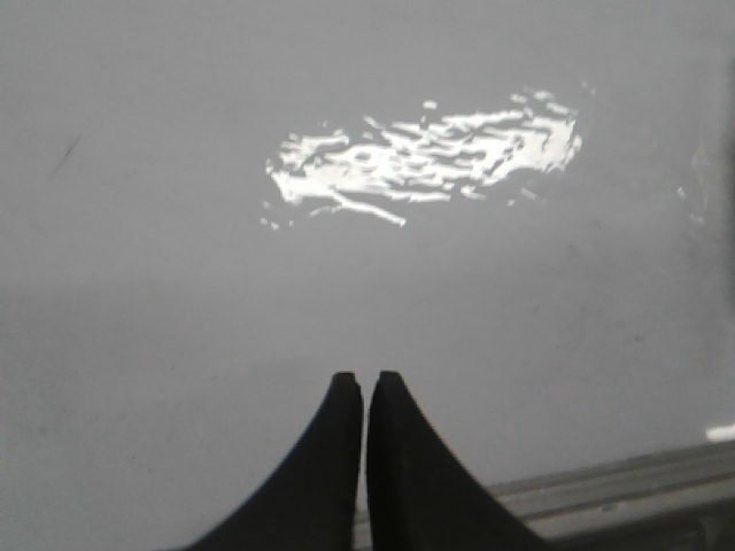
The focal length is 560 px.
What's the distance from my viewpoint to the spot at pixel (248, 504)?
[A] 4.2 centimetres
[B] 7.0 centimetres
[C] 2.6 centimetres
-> B
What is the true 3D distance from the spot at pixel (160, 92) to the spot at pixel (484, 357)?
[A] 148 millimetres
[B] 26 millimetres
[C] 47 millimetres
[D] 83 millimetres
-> A
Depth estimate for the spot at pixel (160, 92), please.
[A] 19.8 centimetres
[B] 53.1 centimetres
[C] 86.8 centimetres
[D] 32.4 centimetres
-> A
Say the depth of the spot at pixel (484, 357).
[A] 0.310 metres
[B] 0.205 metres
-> B
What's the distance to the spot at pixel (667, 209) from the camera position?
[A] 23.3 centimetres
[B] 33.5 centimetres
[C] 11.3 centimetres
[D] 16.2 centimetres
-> A
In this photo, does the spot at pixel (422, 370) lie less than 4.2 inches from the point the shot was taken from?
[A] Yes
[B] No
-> B
